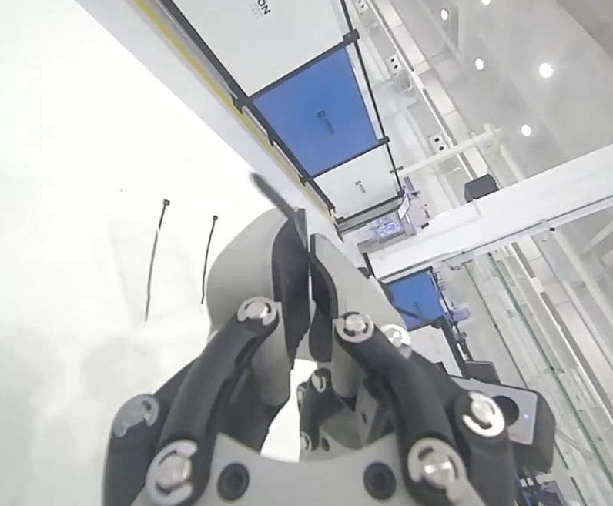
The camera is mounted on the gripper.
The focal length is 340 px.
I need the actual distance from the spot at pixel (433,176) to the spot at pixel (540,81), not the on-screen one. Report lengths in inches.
Somewhere around 56.1in.

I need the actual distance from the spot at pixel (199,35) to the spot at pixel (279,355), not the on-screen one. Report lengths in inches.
Somewhere around 68.4in.

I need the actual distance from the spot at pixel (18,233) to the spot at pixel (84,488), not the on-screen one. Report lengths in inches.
Somewhere around 5.8in.

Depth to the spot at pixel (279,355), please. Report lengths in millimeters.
Around 99mm.

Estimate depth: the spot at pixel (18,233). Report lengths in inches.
The depth is 8.0in.

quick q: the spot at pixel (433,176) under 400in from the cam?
Yes

